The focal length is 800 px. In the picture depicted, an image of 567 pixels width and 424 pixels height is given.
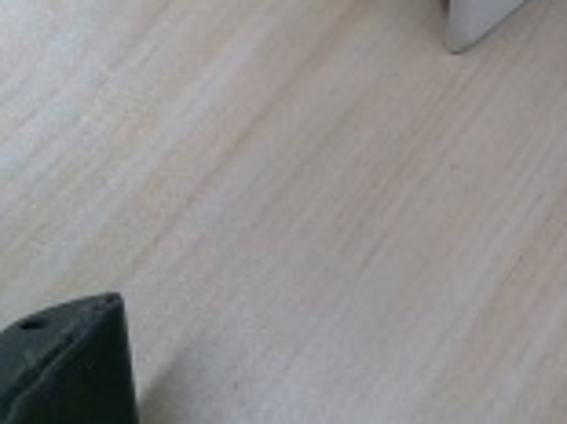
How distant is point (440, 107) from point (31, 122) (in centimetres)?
6.6

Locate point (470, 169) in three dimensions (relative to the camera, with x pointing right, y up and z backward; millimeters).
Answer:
(29, 7, -122)

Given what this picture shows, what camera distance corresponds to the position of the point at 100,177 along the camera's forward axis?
0.425ft

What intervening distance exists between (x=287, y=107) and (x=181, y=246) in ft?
0.097

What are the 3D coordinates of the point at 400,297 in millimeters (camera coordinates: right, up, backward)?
(17, -12, -112)

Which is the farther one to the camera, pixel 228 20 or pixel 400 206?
pixel 228 20

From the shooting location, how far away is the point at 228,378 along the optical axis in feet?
0.356

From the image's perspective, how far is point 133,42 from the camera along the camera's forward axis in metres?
0.145

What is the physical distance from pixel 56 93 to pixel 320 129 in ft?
0.147

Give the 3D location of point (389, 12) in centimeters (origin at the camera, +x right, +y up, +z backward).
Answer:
(1.9, 3.5, -14.2)

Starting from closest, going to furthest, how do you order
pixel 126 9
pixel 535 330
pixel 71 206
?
pixel 535 330
pixel 71 206
pixel 126 9

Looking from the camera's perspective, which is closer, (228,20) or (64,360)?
(64,360)

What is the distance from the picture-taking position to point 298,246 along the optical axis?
4.66 inches

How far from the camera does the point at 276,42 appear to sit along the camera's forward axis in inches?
5.54

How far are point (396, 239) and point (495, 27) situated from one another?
1.80 inches

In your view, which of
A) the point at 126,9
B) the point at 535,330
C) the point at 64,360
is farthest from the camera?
the point at 126,9

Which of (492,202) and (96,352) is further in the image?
(492,202)

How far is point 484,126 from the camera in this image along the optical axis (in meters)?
0.126

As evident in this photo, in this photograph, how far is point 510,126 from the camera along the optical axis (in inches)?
4.93

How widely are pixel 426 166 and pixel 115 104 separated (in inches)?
2.06

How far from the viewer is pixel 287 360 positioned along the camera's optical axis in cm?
10.9

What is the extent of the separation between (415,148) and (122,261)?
0.048 meters

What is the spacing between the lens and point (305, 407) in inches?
4.13
